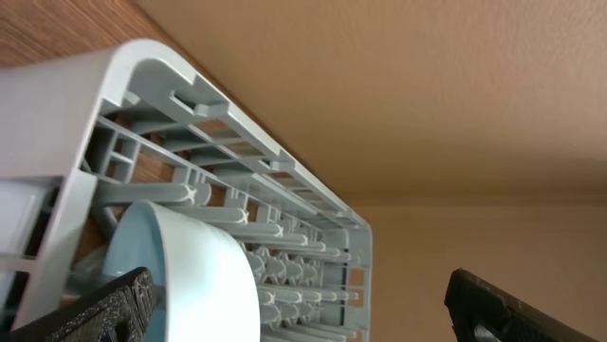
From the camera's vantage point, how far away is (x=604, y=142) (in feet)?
1.250

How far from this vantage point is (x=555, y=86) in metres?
0.292

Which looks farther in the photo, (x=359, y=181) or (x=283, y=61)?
(x=359, y=181)

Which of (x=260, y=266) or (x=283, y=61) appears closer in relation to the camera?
(x=283, y=61)

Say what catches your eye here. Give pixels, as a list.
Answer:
- pale blue cup (191,276)

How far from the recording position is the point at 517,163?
18.51 inches

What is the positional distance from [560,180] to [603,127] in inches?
7.72

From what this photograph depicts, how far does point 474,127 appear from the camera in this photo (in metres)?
0.381

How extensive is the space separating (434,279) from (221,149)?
57.5 cm

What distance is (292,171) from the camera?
27.5cm

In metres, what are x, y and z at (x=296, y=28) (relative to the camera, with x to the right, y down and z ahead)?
(-0.003, -0.118, 0.255)

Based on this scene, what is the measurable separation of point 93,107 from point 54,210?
38mm

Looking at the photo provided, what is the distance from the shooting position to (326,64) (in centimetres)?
29.4

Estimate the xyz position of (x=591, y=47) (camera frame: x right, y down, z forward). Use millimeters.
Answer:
(233, -98, 245)

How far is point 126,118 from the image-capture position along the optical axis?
0.703 feet

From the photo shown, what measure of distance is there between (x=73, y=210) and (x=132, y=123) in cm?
12.9

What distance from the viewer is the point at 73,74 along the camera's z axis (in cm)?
12.3

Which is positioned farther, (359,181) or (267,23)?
(359,181)
